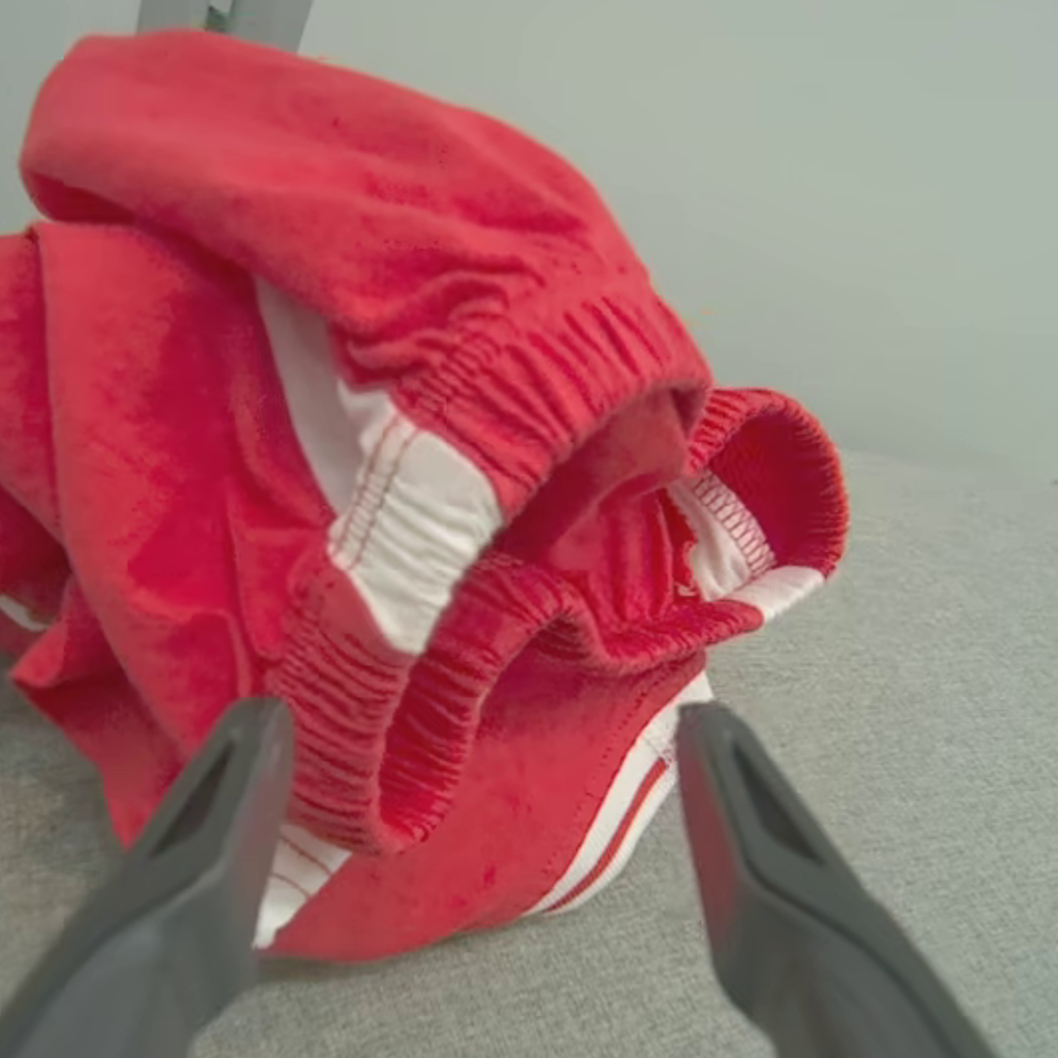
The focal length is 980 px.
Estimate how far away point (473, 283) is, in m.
0.118
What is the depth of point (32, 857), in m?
0.200
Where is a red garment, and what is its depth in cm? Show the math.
Pixel: (291, 437)
Endpoints: (104, 785), (561, 164)
Size in the image = √((561 - 104)² + (785 - 164)²) = 771 px
Real size ≈ 11.9 cm
Distance from the camera = focal length · real size / size in the image = 980 · 11.9 / 771 = 15.1 cm
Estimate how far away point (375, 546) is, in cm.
11.7
